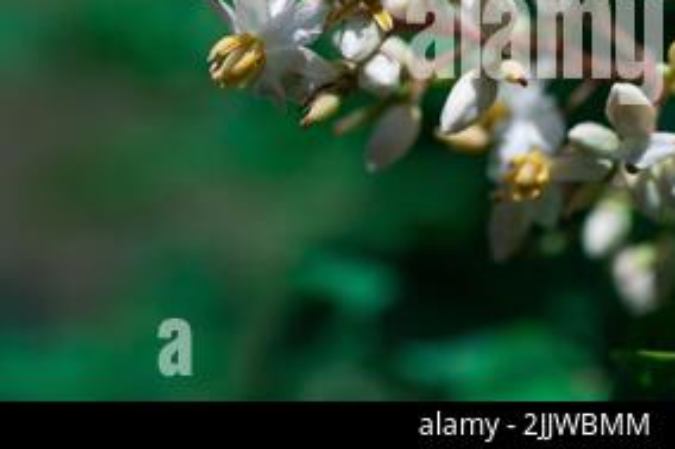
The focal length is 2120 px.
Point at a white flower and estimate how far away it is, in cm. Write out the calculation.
Pixel: (531, 167)
Opposite edges: (514, 253), (540, 86)
Apparent span = √((540 - 514)² + (253 - 86)²) = 169 px
Actual span ≈ 1.6 cm
Distance = focal length · actual span / apparent span = 2120 · 1.6 / 169 = 20.1 cm
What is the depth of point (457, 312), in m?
0.263
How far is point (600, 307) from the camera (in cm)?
25.9
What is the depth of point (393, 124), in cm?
20.9
